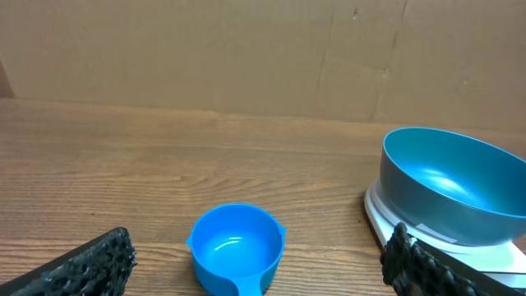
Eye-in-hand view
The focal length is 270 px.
If I flick the white scale at (x=497, y=260) sideways toward whichever left-or-right border of the image is closest, does it go right or left?
Answer:
Right.
Compared with the spot now at the image centre, does the blue bowl at (x=454, y=179) slip out of the picture later or earlier when the camera turns right?
Answer:
Later.
